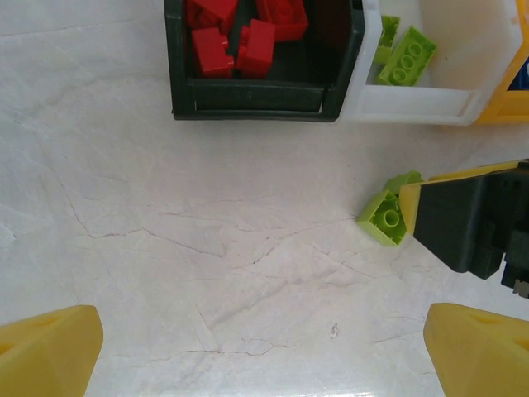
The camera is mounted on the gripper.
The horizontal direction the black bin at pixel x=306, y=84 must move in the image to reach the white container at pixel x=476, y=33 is right.
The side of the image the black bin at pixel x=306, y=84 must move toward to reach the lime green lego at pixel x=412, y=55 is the right.
